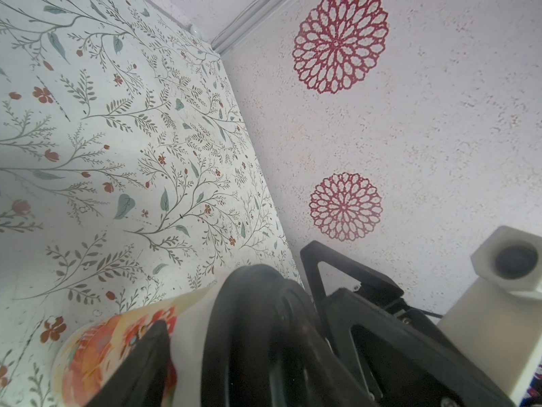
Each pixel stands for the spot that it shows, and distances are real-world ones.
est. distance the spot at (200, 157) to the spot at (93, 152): 16.8 centimetres.
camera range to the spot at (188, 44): 43.9 centimetres.
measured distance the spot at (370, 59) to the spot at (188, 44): 41.0 centimetres.
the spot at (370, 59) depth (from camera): 56.4 centimetres.
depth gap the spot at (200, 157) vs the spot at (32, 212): 21.0 centimetres.
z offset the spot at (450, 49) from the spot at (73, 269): 35.0 centimetres.
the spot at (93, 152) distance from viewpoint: 20.8 centimetres.
